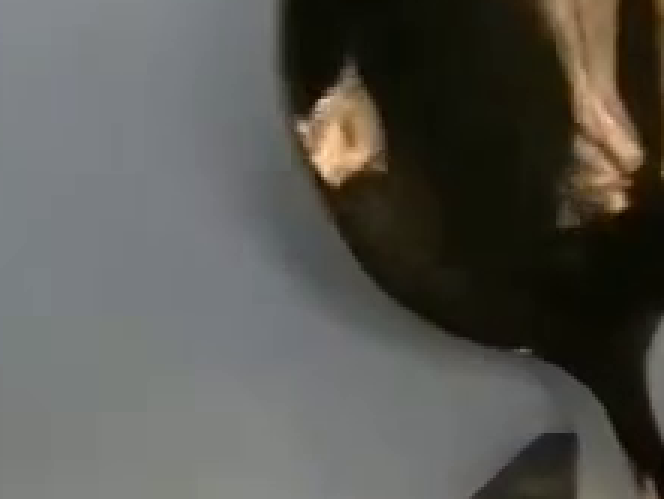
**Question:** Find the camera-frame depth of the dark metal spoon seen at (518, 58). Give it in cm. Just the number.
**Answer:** 8

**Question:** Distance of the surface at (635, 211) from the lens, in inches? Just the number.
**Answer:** 3

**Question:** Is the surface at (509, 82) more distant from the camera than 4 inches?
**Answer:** no

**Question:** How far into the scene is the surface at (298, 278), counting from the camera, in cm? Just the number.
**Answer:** 9

